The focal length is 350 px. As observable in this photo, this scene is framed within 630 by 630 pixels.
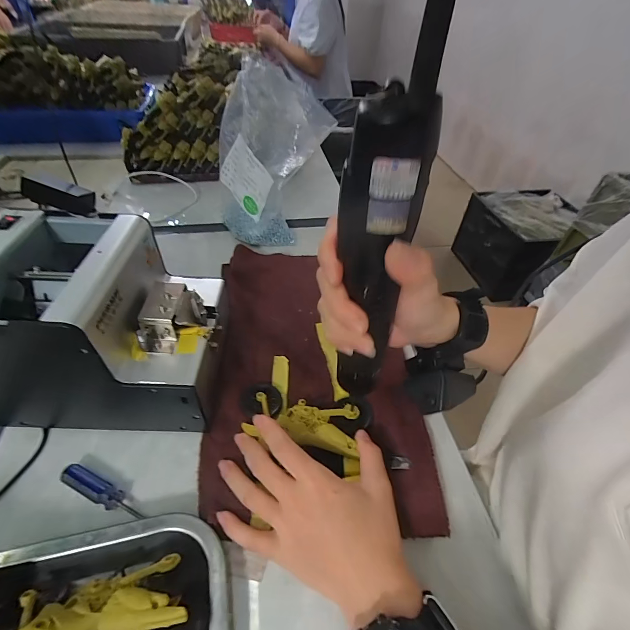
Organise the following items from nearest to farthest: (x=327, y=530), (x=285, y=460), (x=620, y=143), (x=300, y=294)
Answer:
(x=327, y=530), (x=285, y=460), (x=300, y=294), (x=620, y=143)

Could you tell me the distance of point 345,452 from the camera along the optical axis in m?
0.290

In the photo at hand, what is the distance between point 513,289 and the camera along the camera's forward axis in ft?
4.694

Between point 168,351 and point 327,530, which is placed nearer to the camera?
point 327,530

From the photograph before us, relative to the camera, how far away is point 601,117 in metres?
1.469

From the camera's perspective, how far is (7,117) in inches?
25.18

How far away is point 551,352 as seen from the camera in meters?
0.265

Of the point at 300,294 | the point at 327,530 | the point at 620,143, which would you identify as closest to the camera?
the point at 327,530

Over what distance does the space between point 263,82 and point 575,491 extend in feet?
1.564

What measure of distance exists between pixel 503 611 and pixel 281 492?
17.7 cm

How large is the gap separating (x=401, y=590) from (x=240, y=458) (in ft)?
0.476

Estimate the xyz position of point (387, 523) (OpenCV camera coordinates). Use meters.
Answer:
(0.049, 0.141, 0.234)

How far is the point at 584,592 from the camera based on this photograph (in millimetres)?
166

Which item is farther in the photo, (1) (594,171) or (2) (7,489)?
(1) (594,171)

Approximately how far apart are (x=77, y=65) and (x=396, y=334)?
2.657 feet

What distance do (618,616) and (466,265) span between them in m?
1.502

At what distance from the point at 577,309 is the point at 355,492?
20.4 cm

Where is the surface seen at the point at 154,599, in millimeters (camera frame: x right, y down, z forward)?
(-92, 163, 198)

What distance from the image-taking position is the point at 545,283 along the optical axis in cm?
124.3

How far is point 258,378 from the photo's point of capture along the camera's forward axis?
34.0 cm

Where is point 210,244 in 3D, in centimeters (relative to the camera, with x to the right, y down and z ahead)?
(-15.6, -10.5, 51.5)

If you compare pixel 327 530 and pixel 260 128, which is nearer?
pixel 327 530

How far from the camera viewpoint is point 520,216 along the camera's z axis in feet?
5.003
